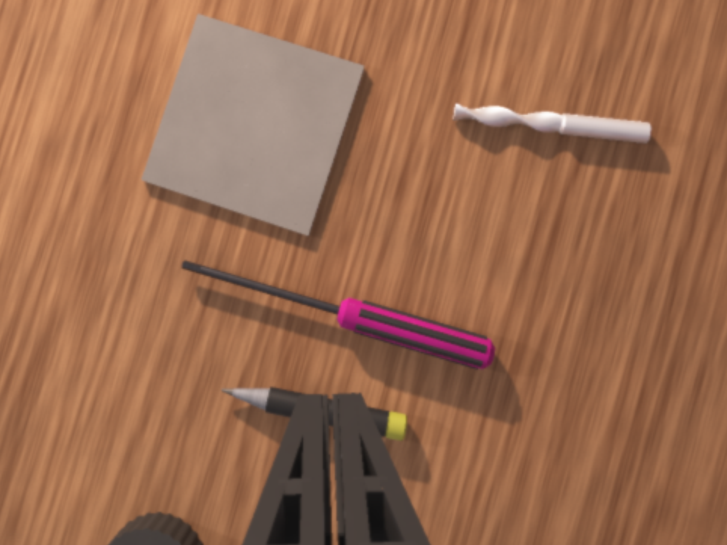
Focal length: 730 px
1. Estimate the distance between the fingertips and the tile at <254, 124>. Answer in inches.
10.2
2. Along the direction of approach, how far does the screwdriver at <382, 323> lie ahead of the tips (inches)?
8.0
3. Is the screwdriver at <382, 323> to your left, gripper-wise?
No
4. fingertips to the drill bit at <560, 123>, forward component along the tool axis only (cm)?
24.2
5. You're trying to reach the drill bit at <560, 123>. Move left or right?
right
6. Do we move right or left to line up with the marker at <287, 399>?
left
